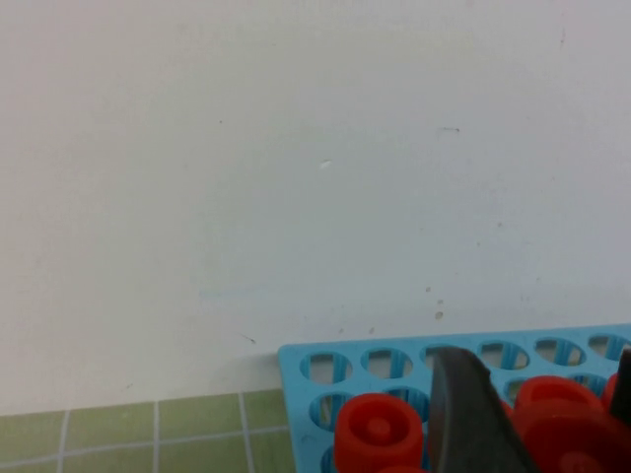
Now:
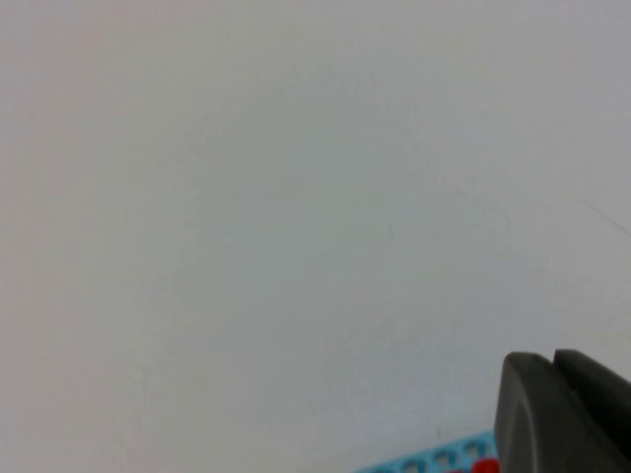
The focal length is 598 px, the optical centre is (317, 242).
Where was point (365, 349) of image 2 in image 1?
[347, 109]
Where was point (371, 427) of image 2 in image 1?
[325, 256]
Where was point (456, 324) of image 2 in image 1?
[523, 110]
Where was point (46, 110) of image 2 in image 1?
out of view
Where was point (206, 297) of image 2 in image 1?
out of view
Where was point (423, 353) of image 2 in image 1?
[448, 148]
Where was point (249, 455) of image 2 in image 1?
[100, 250]
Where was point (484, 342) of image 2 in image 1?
[558, 158]
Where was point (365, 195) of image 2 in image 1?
out of view
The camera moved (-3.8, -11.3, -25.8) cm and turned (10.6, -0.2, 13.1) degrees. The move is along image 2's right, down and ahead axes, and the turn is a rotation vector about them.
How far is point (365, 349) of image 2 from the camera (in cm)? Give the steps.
Match in image 1: (347, 109)
Lens distortion: small
Corrected for the turn = (347, 109) rotated by (-10.6, 0.2, -13.1) degrees = (331, 217)
Disparity in y = 217 − 349 = -132 px
Pixels from centre = 217 − 242 = -25 px
Depth = (focal length × move down − pixels from centre × move ahead) / disparity = (598 × (-11.3) − (-25) × (-25.8)) / (-132) = (-6757.4 − 645) / (-132) = -7402.4 / (-132) = 56.1 cm
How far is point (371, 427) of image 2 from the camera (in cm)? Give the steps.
Match in image 1: (325, 256)
Lens distortion: small
Corrected for the turn = (325, 256) rotated by (-10.6, 0.2, -13.1) degrees = (343, 365)
Disparity in y = 365 − 427 = -62 px
Pixels from centre = 365 − 242 = 123 px
Depth = (focal length × move down − pixels from centre × move ahead) / disparity = (598 × (-11.3) − 123 × (-25.8)) / (-62) = (-6757.4 − (-3173.4)) / (-62) = -3584 / (-62) = 57.8 cm
